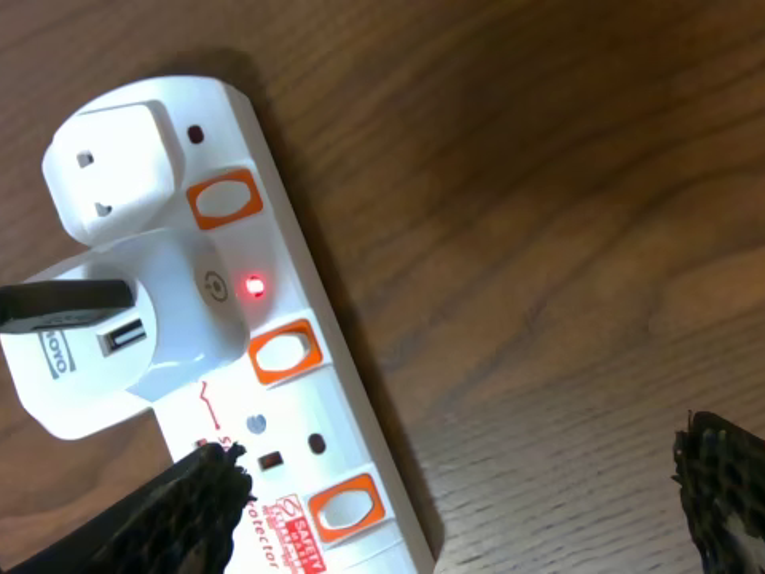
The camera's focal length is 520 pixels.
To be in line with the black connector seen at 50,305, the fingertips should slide 8.9 cm left.
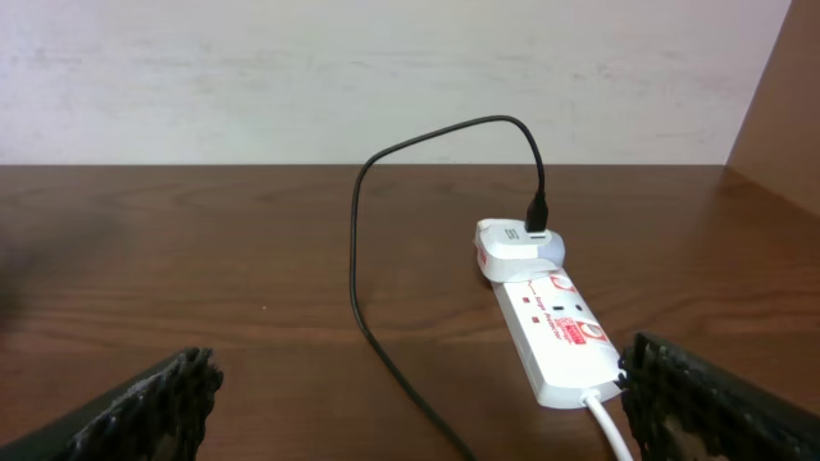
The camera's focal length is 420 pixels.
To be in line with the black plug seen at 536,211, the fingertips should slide 10.6 cm right.
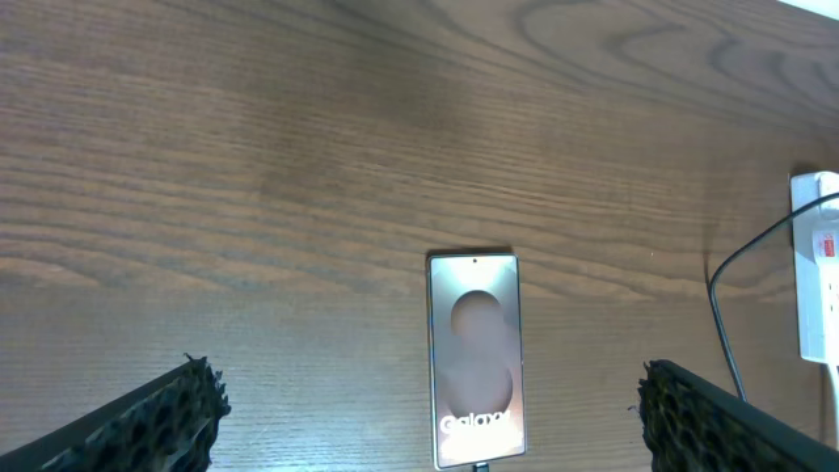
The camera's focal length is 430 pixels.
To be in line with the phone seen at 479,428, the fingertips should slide 4.4 cm right.
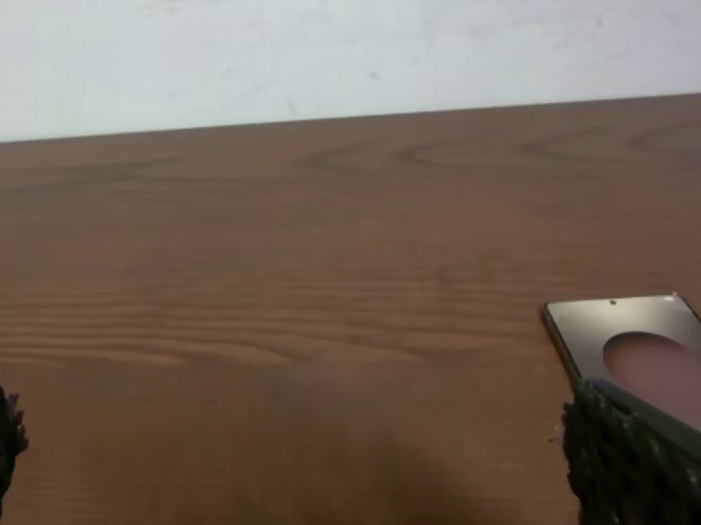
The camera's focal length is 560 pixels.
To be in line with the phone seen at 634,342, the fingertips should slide 19.6 cm right.
